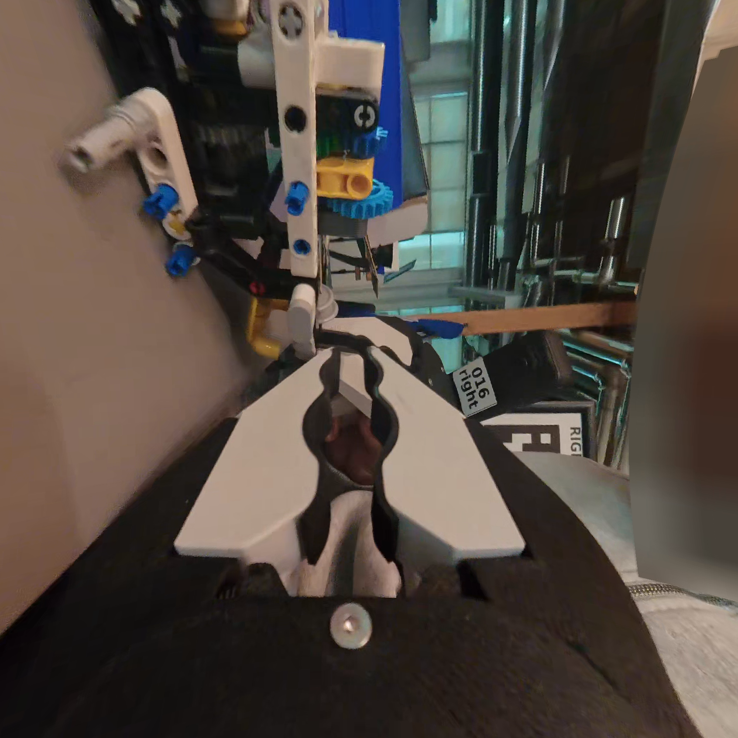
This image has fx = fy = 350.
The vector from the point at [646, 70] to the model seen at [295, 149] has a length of 441.6 cm.
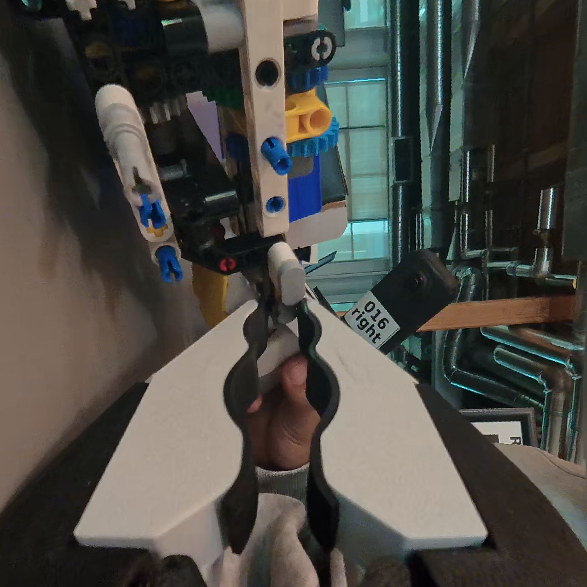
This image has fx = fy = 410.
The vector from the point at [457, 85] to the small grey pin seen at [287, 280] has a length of 550.0 cm.
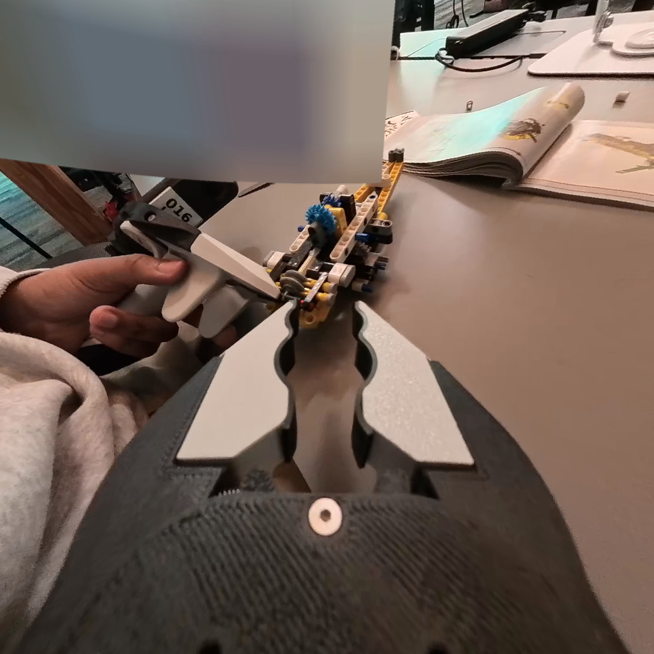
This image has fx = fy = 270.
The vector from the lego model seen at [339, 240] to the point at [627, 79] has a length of 41.5 cm.
